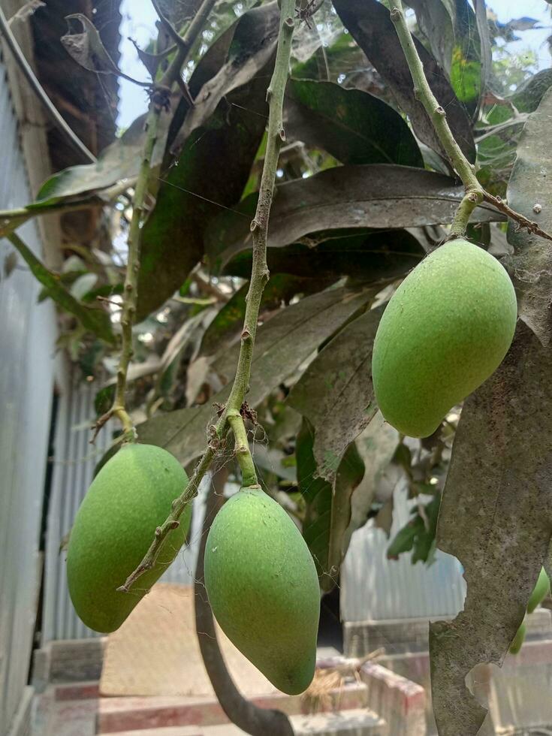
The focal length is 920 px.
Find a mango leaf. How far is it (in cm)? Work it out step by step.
Location: (342, 206)
Opposite edges: (205, 233), (502, 215)
Size in the image = sqrt((502 - 205)**2 + (233 - 215)**2) = 298 px
Real size ~ 18.0 cm
Distance from the camera = focal length * real size / size in the image = 920 * 18.0 / 298 = 55.6 cm
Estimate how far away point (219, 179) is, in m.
0.611
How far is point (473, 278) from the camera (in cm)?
40.8
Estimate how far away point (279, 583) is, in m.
0.409
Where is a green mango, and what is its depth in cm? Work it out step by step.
Location: (263, 588)
Opposite edges: (238, 492), (294, 693)
Size in the image = sqrt((294 - 238)**2 + (693 - 492)**2) = 209 px
Real size ~ 9.4 cm
Distance from the camera = focal length * real size / size in the image = 920 * 9.4 / 209 = 41.4 cm
